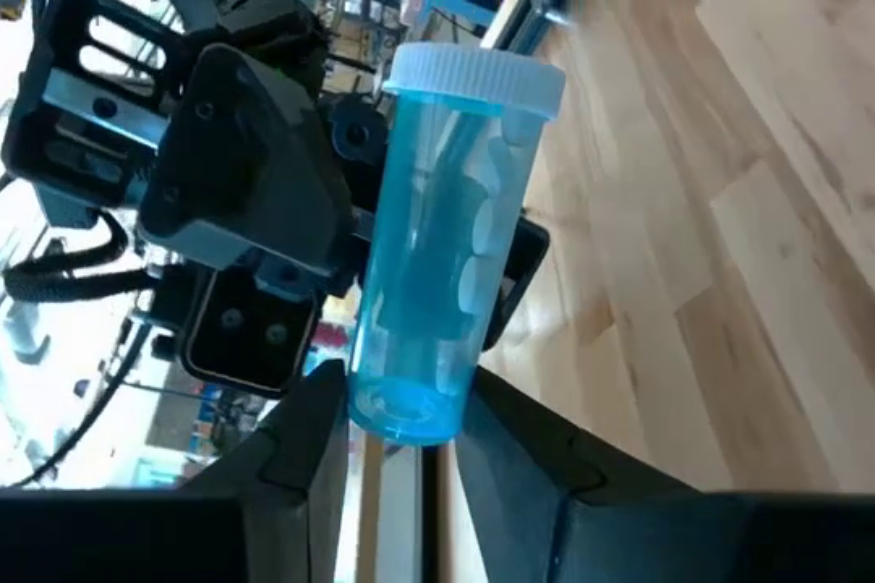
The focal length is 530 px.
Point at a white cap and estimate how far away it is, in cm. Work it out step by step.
Position in the image: (475, 73)
Endpoints: (395, 62), (561, 91)
Span in pixels = sqrt((561 - 395)^2 + (91 - 62)^2) = 169 px
Actual span: about 2.6 cm
Depth = focal length * actual span / span in pixels = 530 * 2.6 / 169 = 8.2 cm
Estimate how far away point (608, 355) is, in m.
0.346
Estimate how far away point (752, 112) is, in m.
0.282
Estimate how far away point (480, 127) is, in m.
0.079
